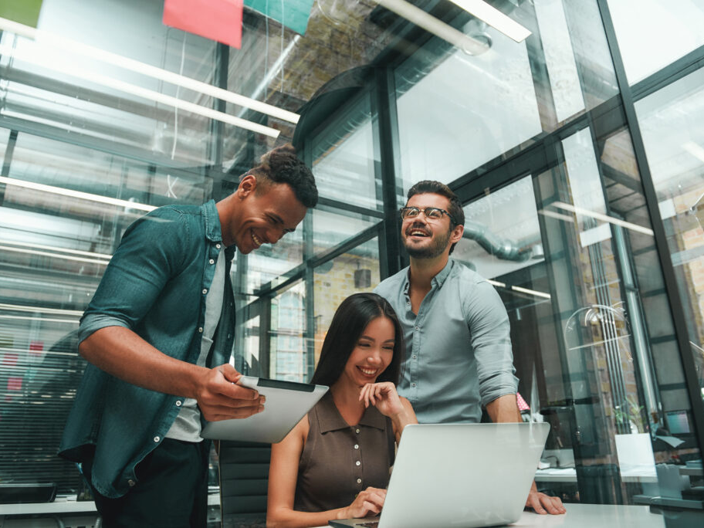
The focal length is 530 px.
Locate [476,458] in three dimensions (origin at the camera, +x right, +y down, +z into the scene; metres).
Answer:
(0.24, 0.37, 1.02)

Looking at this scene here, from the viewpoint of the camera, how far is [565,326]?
7.02ft

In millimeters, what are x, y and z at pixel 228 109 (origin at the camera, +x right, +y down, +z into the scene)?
(-390, -490, 1680)

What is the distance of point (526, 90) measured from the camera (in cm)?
240

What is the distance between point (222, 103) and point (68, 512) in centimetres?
128

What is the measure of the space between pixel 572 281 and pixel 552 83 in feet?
2.87

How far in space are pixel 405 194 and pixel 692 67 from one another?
1.19 meters

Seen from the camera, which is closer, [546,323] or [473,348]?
[473,348]

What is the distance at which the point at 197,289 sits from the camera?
51.5 inches

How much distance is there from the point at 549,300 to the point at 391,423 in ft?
3.36

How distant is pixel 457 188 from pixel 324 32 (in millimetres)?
806

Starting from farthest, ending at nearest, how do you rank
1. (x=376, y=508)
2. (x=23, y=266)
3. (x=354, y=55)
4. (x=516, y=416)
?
(x=354, y=55) > (x=516, y=416) > (x=23, y=266) > (x=376, y=508)

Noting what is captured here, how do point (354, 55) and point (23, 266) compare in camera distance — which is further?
point (354, 55)

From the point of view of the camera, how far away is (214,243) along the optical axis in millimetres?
1372

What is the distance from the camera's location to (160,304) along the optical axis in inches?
48.3

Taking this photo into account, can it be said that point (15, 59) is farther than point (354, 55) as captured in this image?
No

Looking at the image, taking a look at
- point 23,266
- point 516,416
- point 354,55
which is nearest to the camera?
point 23,266

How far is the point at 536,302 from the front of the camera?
7.32 ft

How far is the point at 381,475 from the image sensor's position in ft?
4.77

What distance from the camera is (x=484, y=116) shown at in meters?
2.45

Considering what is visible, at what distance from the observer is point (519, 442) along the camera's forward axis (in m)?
1.10

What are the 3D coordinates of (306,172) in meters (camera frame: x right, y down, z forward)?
(-0.14, -0.28, 1.65)

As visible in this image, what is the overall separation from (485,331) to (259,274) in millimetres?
808
